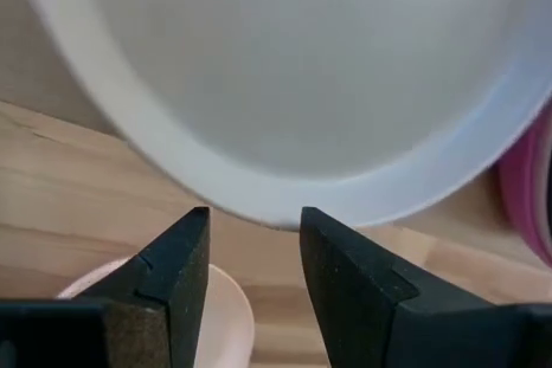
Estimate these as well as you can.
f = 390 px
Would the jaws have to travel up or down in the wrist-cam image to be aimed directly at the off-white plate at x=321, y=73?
up
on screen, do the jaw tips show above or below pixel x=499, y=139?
below
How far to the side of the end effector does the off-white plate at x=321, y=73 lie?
0.023 m right
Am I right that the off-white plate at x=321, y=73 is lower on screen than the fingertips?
no
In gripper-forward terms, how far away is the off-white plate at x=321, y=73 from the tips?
about 0.039 m
